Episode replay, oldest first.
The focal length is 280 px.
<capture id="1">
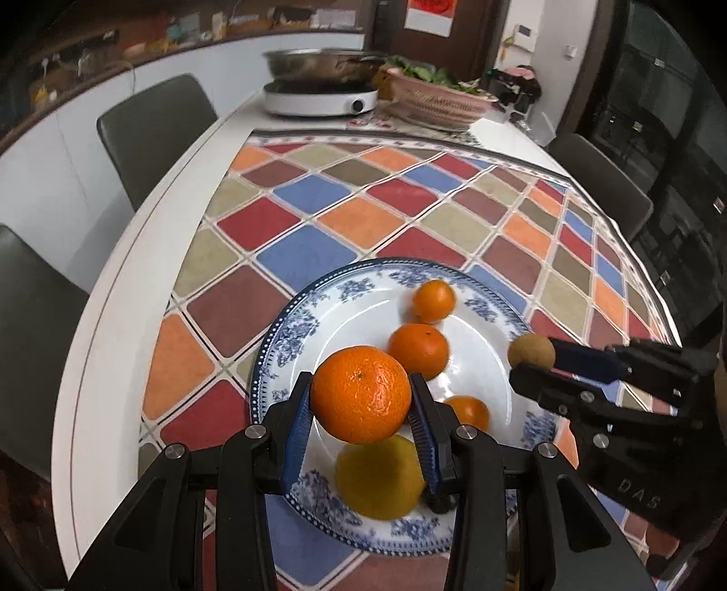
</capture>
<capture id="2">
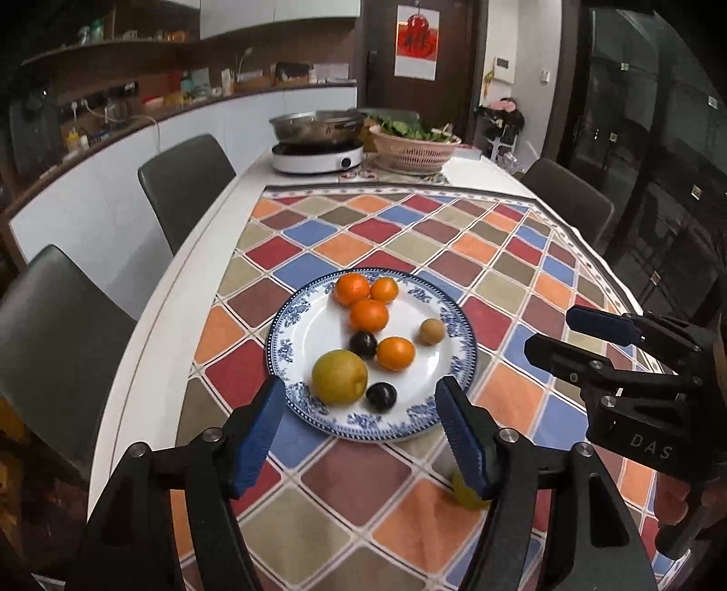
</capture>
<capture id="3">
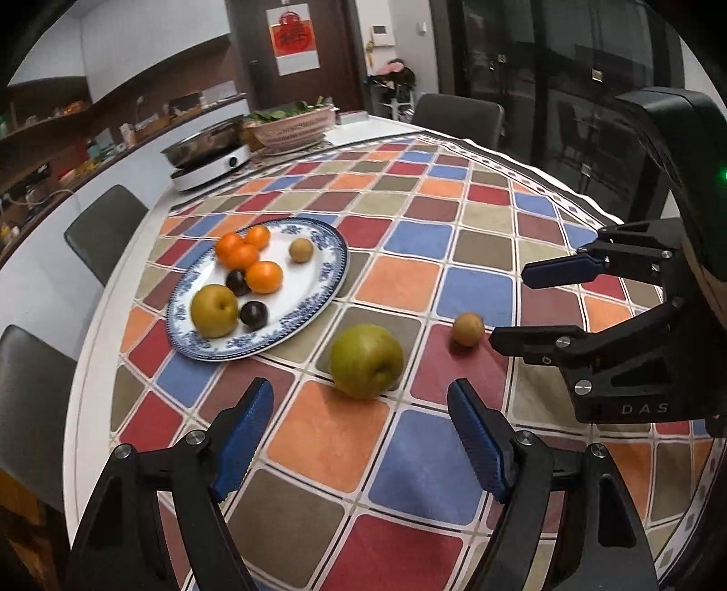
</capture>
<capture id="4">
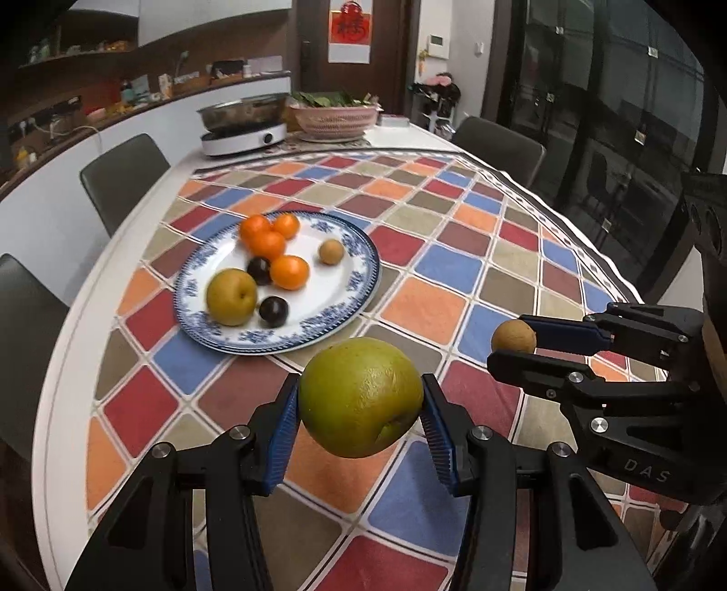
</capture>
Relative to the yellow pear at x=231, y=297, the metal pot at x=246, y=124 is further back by 13.5 inches.
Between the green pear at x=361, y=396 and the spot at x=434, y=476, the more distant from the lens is the spot at x=434, y=476.
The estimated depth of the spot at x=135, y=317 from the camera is 9.1 inches.
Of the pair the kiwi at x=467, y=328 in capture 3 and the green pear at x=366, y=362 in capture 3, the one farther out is the kiwi.
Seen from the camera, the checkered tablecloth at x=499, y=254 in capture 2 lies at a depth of 16.6 inches.
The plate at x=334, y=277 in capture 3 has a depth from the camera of 10.1 inches.
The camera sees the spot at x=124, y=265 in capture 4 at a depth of 11.5 inches.
